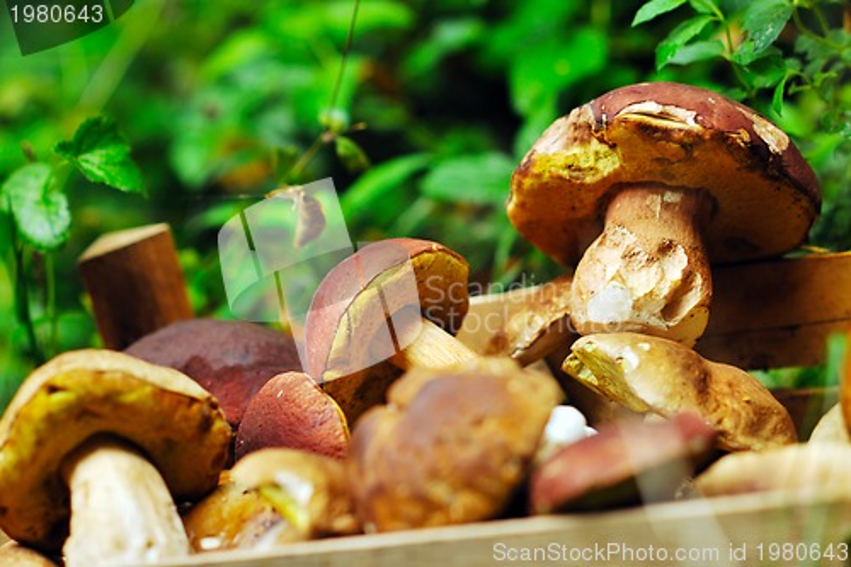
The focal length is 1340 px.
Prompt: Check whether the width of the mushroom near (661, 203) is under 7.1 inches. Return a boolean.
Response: true

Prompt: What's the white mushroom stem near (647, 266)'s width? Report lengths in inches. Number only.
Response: 1.7

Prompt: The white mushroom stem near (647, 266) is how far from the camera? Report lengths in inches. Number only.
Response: 17.3

